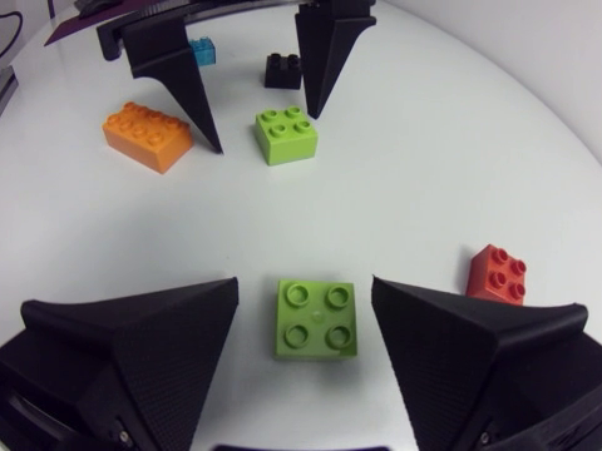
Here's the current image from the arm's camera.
1. From where this photo was taken, how far away is the surface at (79, 234)? Use cm.
Approximately 13.0cm.
2. From where this photo was taken, how far away is the surface at (539, 317)? Use cm.
Approximately 4.7cm.
3. From where this photo was taken, how far away is the surface at (142, 118)? Use cm.
Approximately 16.1cm.
4. From where this photo was taken, how far away is the surface at (464, 363)? Use cm.
Approximately 5.5cm.
5. From where this photo was taken, how far away is the surface at (113, 39)? Use cm.
Approximately 9.1cm.
6. From where this photo was taken, how far away is the surface at (67, 227)? Use cm.
Approximately 13.0cm.
7. Need depth of the surface at (465, 63) from the camera. Use cm.
Approximately 37.7cm.
8. I'd like to know the distance between the surface at (464, 363) and the surface at (465, 63). Use cm.
Approximately 51.4cm.
